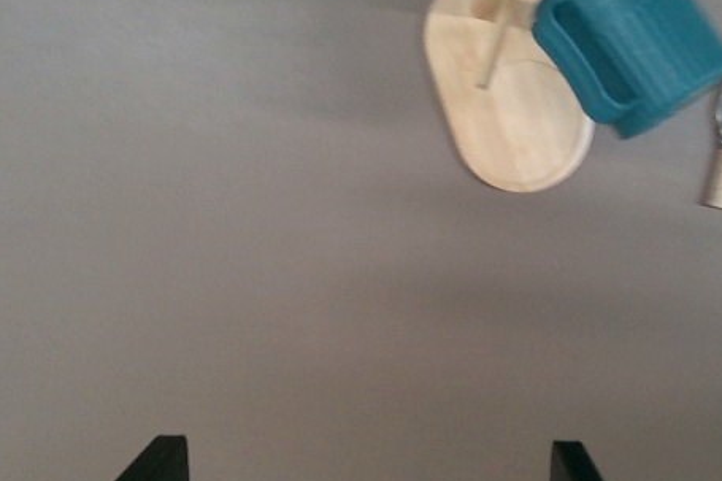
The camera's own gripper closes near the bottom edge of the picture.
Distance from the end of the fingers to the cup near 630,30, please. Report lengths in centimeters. 28.0 cm
